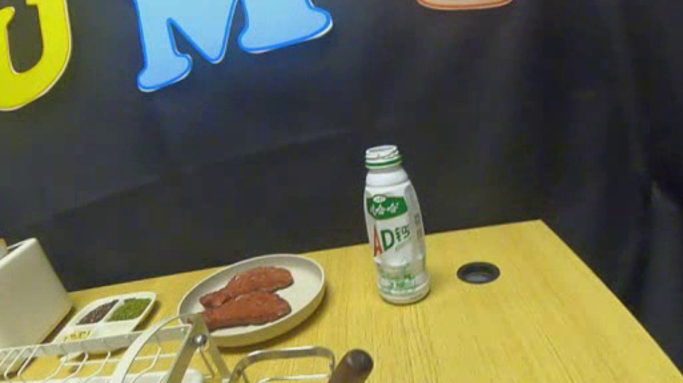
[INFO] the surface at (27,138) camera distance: 67.7 centimetres
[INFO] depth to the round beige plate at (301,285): 56.1 centimetres
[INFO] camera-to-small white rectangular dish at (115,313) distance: 56.9 centimetres
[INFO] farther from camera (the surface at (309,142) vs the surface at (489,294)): the surface at (309,142)
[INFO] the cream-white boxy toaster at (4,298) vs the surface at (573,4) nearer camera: the cream-white boxy toaster at (4,298)
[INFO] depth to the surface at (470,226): 68.4 centimetres
